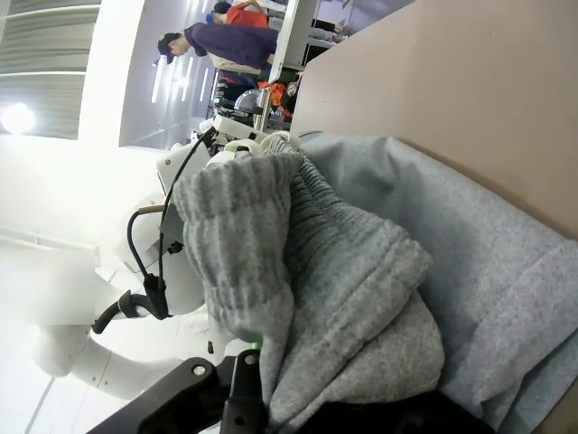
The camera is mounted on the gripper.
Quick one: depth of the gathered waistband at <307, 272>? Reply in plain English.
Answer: The depth of the gathered waistband at <307, 272> is 10.5 cm.
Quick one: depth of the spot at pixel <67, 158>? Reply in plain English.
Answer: The camera is separated from the spot at pixel <67, 158> by 357.9 cm.
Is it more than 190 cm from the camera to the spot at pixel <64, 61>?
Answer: yes
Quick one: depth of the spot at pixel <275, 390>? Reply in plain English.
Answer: The spot at pixel <275, 390> has a depth from the camera of 8.3 cm.
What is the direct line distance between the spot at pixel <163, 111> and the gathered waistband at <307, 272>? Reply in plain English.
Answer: The segment joining the spot at pixel <163, 111> and the gathered waistband at <307, 272> has a length of 610.4 cm.
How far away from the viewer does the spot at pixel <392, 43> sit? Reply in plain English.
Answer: In this image, the depth of the spot at pixel <392, 43> is roughly 22.3 cm.
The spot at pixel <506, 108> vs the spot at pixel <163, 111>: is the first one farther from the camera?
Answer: no
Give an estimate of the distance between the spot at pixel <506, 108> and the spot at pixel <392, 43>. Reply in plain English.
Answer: The spot at pixel <392, 43> lies at a distance from the spot at pixel <506, 108> of about 15.0 cm.
